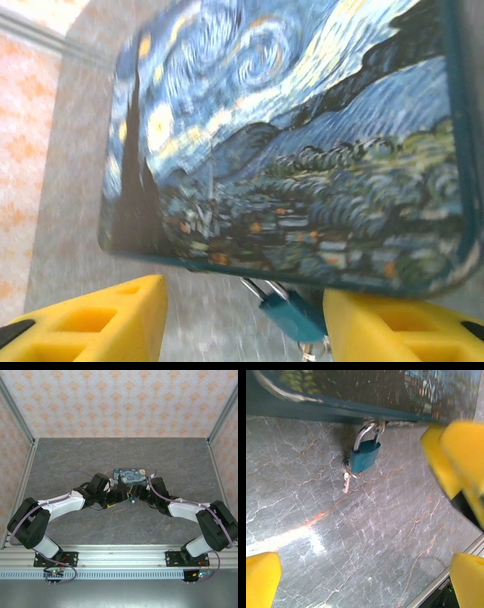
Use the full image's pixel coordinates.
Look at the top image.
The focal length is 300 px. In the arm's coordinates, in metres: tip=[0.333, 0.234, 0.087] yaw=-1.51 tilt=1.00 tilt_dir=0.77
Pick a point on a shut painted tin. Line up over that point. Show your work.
Shut painted tin: pixel (302, 135)
Spot straight below the gripper: (245, 289)
Offset right in the image ≈ 0.026 m
Offset up in the image ≈ 0.044 m
Image right, in the arm's axes = (cos(yaw), sin(yaw)) = (cos(-1.51), sin(-1.51)) = (0.061, -0.998)
Image up, in the arm's axes = (-sin(yaw), cos(yaw)) = (0.998, 0.061)
Move = offset right × image right + offset up × image up = 0.026 × (0.061, -0.998) + 0.044 × (0.998, 0.061) = (0.045, -0.023) m
Goal = tip + move = (0.333, 0.234) + (0.045, -0.023) = (0.378, 0.211) m
Distance to move = √(0.045² + (-0.023)²) = 0.051 m
Lined up to begin with (within 0.02 m)? 0.051 ≥ 0.02, so no
